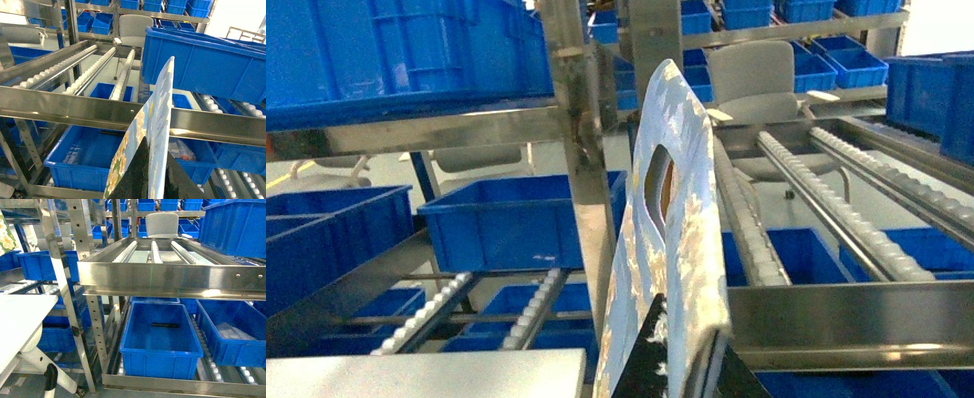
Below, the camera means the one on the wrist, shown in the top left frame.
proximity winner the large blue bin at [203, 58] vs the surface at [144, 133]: The surface at [144, 133]
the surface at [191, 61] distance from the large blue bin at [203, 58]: 4.1 cm
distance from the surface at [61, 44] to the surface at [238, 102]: 113.8 cm
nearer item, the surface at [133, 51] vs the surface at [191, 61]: The surface at [191, 61]
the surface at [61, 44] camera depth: 116.5 cm
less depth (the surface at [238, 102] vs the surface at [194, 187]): The surface at [194, 187]
